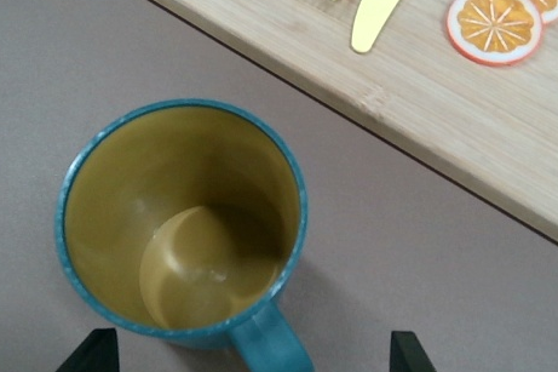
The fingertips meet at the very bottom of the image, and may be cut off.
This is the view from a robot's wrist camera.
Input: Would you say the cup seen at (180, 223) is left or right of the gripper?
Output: Left.
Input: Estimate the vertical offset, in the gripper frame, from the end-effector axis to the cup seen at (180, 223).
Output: Up: 3.3 cm.
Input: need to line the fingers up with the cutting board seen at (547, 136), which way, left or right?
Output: Right.
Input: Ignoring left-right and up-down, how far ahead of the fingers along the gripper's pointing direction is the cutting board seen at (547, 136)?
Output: 10.7 cm.
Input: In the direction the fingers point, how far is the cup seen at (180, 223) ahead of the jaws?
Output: 8.4 cm.
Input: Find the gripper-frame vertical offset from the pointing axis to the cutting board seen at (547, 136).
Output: Up: 7.8 cm.
